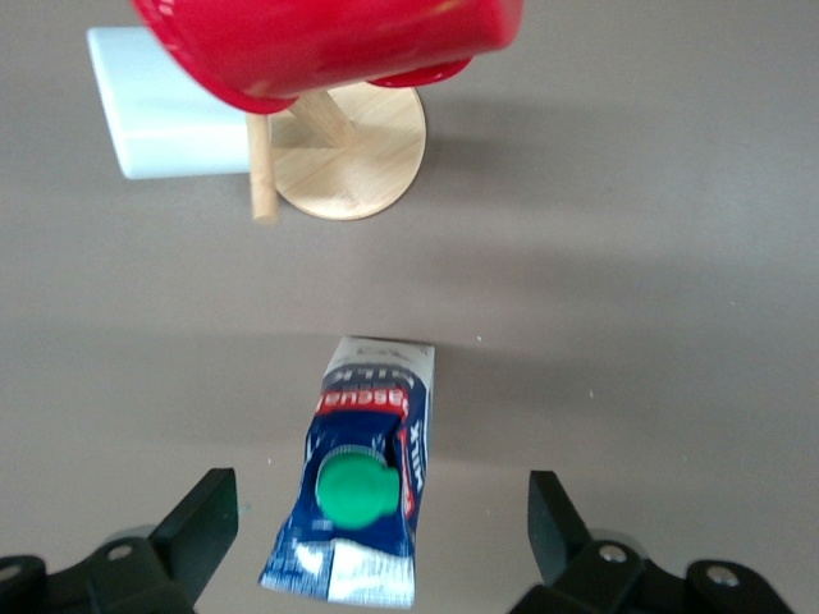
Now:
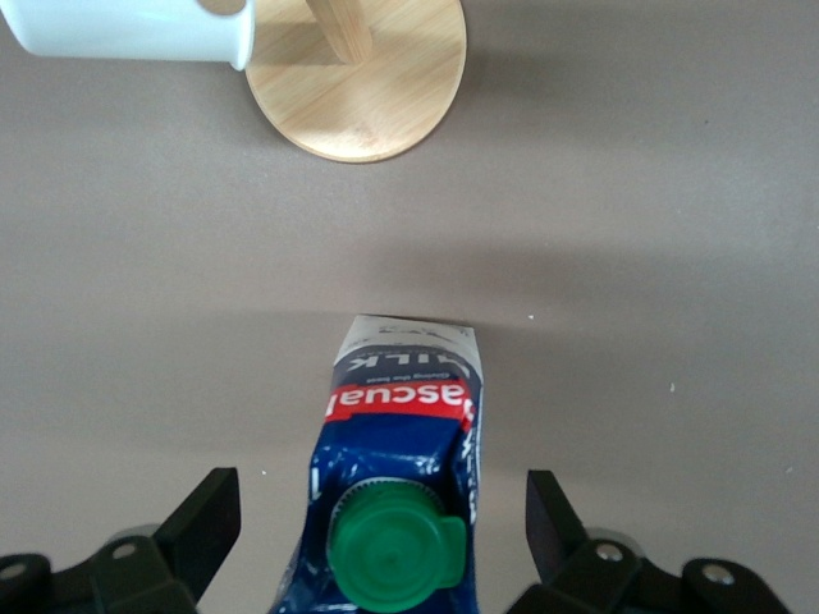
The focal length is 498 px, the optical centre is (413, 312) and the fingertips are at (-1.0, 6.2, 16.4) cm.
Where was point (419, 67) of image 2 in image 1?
[389, 150]
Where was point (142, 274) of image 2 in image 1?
[174, 304]
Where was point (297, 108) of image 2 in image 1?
[297, 179]
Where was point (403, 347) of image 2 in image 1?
[370, 365]
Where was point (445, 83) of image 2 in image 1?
[410, 162]
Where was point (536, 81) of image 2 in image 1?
[480, 159]
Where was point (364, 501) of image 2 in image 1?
[338, 459]
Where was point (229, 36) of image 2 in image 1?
[245, 157]
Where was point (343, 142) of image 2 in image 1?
[332, 205]
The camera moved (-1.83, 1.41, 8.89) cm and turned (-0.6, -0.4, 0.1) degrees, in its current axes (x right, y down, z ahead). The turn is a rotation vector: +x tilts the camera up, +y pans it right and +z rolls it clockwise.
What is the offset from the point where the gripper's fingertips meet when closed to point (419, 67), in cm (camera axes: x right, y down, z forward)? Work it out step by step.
In image 1: (389, 150)
Lens distortion: small
With the camera's turn undone = (389, 150) rotated by (0.6, 0.4, -0.1) degrees = (392, 144)
Parallax in y = 144 − 67 = 77 px
Pixels from centre = 144 − 312 = -168 px
Depth = (focal length × move down − pixels from centre × move ahead) ÷ parallax = (498 × 1.41 − (-168) × 8.89) ÷ 77 = (702.18 − (-1493.52)) ÷ 77 = 2195.7 ÷ 77 = 28.5 cm
Right of the camera = (x − centre x) × depth ÷ focal length = (419 − 413) × 28.5 ÷ 498 = 0.3 cm
Down from the camera = (y − centre y) × depth ÷ focal length = (67 − 312) × 28.5 ÷ 498 = -14.0 cm
Offset = (right, down, depth) − fingertips = (0.3, -14.0, 28.5) − (-1.0, 6.2, 16.4) = (1.3, -20.2, 12.1) cm
Between the fingers? no
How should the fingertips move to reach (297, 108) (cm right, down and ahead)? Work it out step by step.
In image 1: (297, 179)
Lens distortion: small
With the camera's turn undone = (297, 179) rotated by (0.6, 0.4, -0.1) degrees = (300, 174)
Parallax in y = 174 − 108 = 66 px
Pixels from centre = 174 − 312 = -138 px
Depth = (focal length × move down − pixels from centre × move ahead) ÷ parallax = (498 × 1.41 − (-138) × 8.89) ÷ 66 = (702.18 − (-1226.82)) ÷ 66 = 1929 ÷ 66 = 29.2 cm
Right of the camera ≈ -6.9 cm
Down from the camera ≈ -12.1 cm
Offset = (right, down, depth) − fingertips = (-6.9, -12.1, 29.2) − (-1.0, 6.2, 16.4) = (-5.9, -18.3, 12.8) cm
Between the fingers? no
